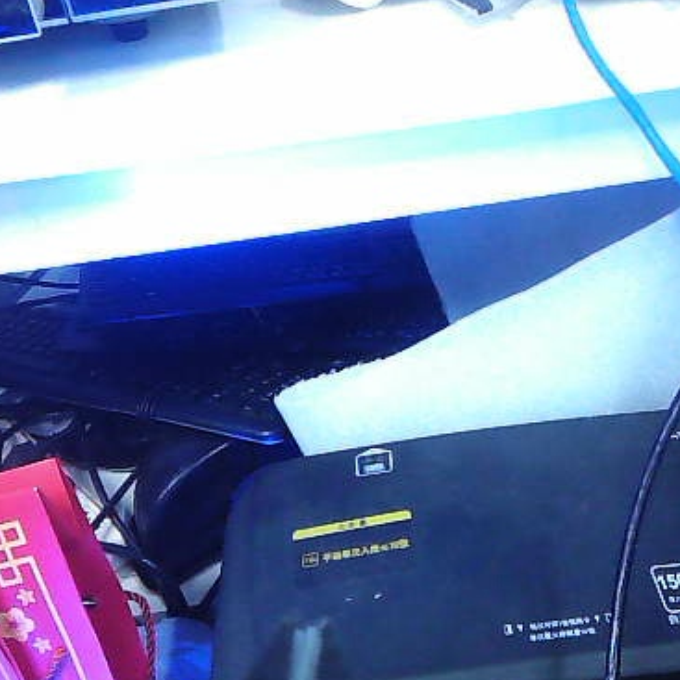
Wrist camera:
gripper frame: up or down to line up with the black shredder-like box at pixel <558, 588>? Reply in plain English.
For pointing at the black shredder-like box at pixel <558, 588>, the required vertical shift in the end effector's frame is down.
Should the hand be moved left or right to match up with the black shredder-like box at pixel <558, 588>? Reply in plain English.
From the hand's current position, the black shredder-like box at pixel <558, 588> is to the right.
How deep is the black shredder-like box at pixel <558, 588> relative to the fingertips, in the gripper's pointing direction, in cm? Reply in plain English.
The fingertips would draw even with the black shredder-like box at pixel <558, 588> after a forward move of 22.8 centimeters.
